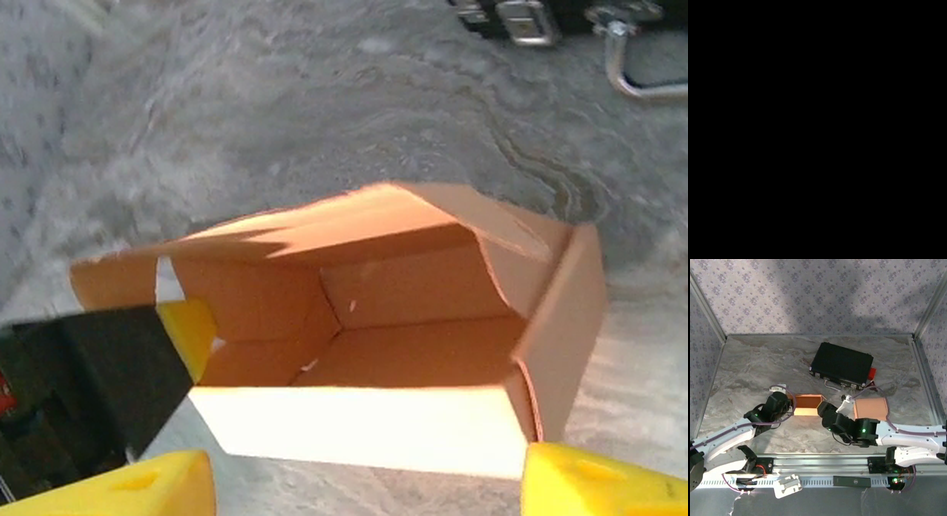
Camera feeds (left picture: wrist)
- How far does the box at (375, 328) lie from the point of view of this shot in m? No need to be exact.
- It's roughly 0.32 m from the lens.
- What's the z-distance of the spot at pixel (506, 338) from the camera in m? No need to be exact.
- Roughly 0.27 m from the viewpoint.
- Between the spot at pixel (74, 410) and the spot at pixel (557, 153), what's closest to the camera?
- The spot at pixel (74, 410) is closest.
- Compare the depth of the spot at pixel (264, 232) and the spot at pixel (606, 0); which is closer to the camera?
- I'd say the spot at pixel (264, 232).
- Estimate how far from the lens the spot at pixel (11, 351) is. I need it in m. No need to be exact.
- Close to 0.18 m.
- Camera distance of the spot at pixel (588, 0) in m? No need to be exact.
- Depth: 0.29 m.
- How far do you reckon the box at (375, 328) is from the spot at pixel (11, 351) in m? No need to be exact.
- About 0.19 m, straight-line.
